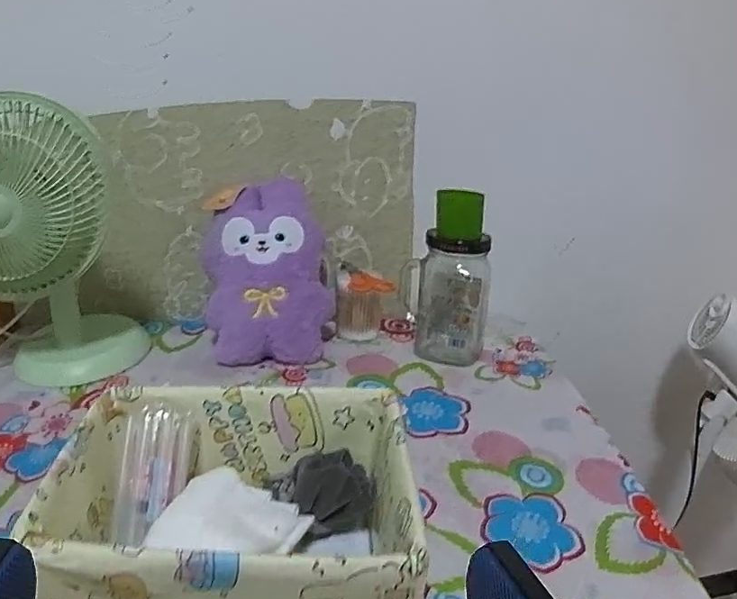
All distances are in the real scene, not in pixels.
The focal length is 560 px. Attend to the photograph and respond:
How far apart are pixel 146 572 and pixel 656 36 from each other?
84.6 centimetres

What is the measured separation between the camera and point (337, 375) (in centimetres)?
57.7

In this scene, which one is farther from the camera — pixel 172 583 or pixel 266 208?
pixel 266 208

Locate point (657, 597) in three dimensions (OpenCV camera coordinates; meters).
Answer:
(0.210, 0.186, 0.303)

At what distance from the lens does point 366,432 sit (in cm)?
35.5

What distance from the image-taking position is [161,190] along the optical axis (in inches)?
25.88

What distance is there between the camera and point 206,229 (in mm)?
682

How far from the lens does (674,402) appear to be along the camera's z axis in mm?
842

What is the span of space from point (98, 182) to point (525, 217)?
520 millimetres

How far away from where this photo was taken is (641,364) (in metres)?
0.810

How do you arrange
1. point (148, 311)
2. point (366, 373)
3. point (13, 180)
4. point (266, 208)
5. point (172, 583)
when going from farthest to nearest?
point (148, 311) > point (266, 208) > point (366, 373) > point (13, 180) > point (172, 583)

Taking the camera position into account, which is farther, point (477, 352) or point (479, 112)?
point (479, 112)

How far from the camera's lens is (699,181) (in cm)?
72.3

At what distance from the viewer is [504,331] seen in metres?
0.713

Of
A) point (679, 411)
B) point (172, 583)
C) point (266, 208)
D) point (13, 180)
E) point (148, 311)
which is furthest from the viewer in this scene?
point (679, 411)

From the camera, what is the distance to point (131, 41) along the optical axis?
0.589 metres

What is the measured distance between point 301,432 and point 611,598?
9.46 inches

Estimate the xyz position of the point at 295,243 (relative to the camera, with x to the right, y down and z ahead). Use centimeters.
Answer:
(-7.8, -6.2, 60.9)

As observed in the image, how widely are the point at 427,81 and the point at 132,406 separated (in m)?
0.519

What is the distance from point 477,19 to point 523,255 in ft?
1.029

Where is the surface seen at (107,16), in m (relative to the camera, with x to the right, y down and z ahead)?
(-0.296, -0.368, 0.572)

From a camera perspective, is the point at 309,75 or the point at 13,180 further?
the point at 309,75

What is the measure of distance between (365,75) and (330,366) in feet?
1.154
